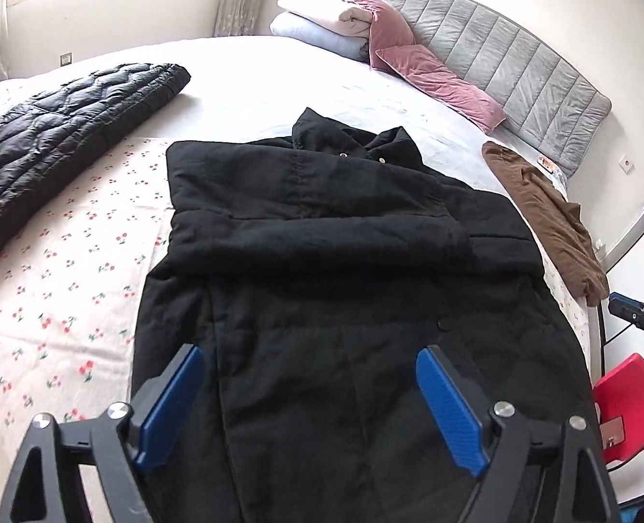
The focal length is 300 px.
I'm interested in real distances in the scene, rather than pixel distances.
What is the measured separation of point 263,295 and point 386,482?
188 mm

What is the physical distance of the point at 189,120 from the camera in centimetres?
46.8

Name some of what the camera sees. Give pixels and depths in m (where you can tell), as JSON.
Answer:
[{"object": "red stool", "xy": [625, 406]}, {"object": "black quilted jacket", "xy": [50, 148]}, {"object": "long black padded coat", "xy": [344, 264], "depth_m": 0.291}]

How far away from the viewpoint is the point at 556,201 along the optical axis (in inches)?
27.61

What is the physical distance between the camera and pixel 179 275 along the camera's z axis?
0.770ft

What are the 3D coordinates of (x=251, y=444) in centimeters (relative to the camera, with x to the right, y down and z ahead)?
(-4.7, 12.5, 17.2)

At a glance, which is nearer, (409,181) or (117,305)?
(117,305)

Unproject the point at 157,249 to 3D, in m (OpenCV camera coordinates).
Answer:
(-0.169, -0.014, 0.273)

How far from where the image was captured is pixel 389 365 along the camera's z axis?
25.0cm

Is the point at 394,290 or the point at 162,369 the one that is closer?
the point at 162,369

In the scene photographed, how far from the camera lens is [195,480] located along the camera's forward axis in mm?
141

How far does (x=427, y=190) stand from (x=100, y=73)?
656 millimetres

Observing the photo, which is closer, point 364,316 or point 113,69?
point 364,316

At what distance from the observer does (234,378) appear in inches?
7.87

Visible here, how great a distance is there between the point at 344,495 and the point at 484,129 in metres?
1.424

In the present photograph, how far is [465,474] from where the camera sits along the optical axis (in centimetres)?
18.7

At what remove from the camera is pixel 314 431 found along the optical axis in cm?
19.3

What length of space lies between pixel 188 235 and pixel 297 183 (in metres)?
0.141
